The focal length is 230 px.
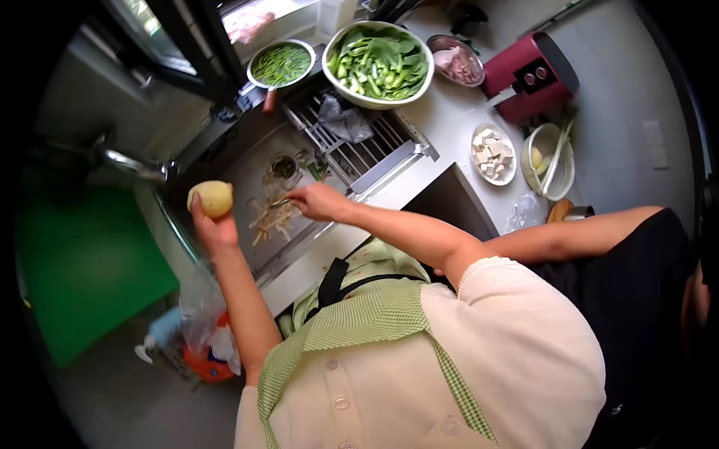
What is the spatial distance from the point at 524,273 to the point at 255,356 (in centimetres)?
37.7

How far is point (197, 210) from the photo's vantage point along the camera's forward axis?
0.292 meters

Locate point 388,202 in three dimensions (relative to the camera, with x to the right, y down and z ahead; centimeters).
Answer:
(5.3, -7.2, 56.3)

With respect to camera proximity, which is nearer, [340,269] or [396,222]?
[396,222]

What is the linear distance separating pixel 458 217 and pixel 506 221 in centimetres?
25.0

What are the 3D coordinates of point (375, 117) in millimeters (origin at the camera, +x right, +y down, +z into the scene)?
(25, -326, 598)

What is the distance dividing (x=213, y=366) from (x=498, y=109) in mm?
1125

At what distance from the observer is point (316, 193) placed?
38.7cm

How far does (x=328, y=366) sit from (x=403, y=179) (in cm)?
48.1

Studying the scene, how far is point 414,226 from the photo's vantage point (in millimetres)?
340

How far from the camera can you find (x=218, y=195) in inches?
12.76

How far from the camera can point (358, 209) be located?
36.6 cm

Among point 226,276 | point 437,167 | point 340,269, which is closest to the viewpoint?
point 226,276

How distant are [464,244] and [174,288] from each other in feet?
2.037

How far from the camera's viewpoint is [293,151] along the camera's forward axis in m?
0.696

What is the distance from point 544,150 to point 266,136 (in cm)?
95.2

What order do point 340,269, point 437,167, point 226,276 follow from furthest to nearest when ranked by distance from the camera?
point 437,167
point 340,269
point 226,276

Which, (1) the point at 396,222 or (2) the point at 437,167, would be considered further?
(2) the point at 437,167

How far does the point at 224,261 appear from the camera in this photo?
310 millimetres

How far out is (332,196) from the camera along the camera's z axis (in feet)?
1.249

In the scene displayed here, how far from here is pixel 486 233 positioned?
71.9 cm

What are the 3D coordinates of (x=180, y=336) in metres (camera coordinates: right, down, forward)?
(-0.477, 0.268, 0.396)
